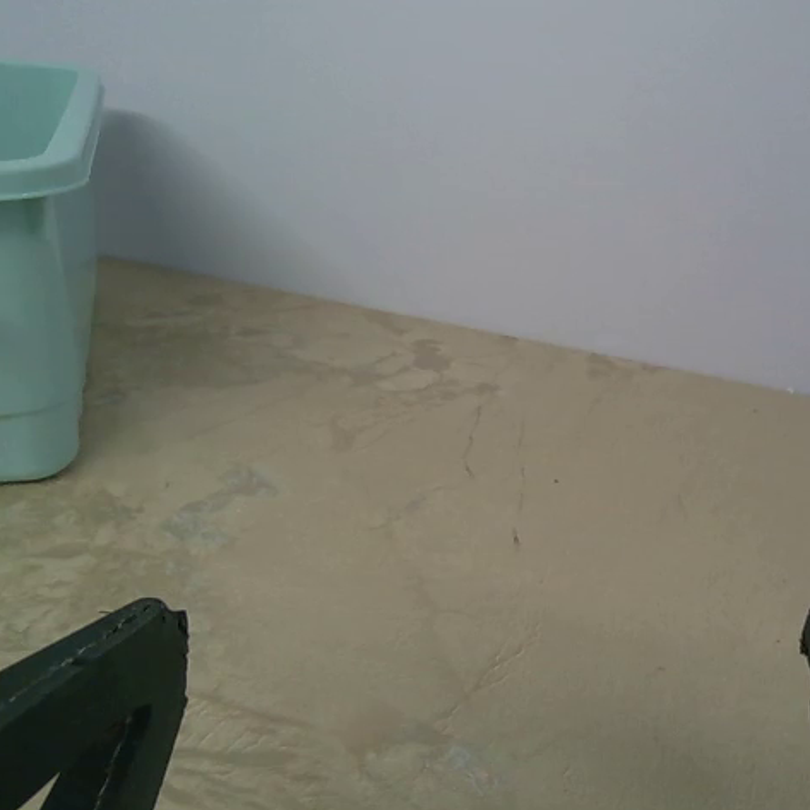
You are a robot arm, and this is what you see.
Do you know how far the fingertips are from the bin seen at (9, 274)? Around 24.5cm
